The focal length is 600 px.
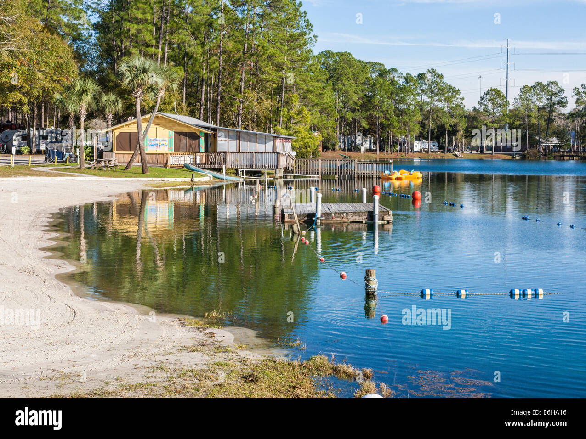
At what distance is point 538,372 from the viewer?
10124 mm

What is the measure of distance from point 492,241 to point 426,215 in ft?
32.3

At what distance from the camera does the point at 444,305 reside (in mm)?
14536

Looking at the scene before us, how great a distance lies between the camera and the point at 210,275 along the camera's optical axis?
16961mm

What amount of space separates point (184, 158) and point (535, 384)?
51916 millimetres

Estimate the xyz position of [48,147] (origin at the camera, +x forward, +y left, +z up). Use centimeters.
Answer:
(6791, 2748, 815)

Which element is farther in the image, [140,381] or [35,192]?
[35,192]

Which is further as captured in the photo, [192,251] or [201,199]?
[201,199]

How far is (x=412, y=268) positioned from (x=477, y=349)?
7793mm

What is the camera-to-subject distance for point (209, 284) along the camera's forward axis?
15.9 meters

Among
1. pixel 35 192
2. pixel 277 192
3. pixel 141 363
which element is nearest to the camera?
pixel 141 363

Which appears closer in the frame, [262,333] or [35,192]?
[262,333]

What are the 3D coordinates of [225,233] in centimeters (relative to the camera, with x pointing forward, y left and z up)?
(2527, 281, -57)

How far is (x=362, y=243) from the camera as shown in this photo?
942 inches

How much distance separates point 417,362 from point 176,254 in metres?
11.5

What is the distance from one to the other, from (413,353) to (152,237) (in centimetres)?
1473

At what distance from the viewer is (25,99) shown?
46.1 m

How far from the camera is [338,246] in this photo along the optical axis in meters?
23.0

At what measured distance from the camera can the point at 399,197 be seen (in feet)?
150

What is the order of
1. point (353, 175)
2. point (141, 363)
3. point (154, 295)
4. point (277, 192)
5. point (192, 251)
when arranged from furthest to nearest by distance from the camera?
point (353, 175) > point (277, 192) > point (192, 251) > point (154, 295) > point (141, 363)

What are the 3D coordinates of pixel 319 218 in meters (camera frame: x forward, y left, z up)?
(28.96, -1.26, 0.03)

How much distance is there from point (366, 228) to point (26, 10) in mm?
62281

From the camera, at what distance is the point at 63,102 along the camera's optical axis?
5165 cm
